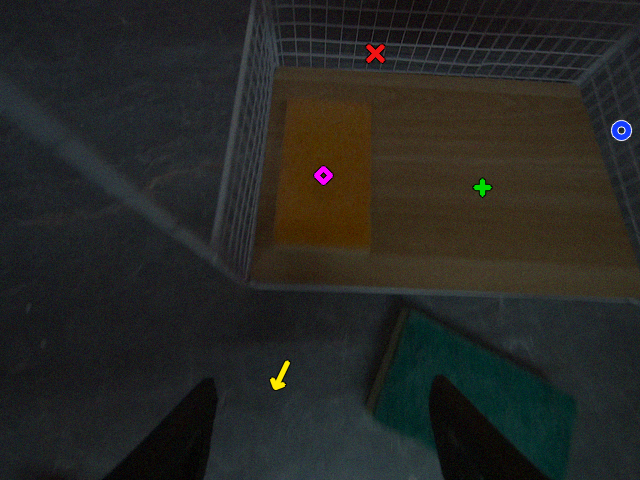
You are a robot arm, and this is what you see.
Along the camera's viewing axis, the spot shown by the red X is 0.244 metres out.
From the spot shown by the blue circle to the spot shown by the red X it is 0.213 metres.
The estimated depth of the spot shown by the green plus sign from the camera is 0.220 metres.
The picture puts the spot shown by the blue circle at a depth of 0.220 metres.
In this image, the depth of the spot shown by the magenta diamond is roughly 0.197 metres.
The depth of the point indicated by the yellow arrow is 0.187 metres.
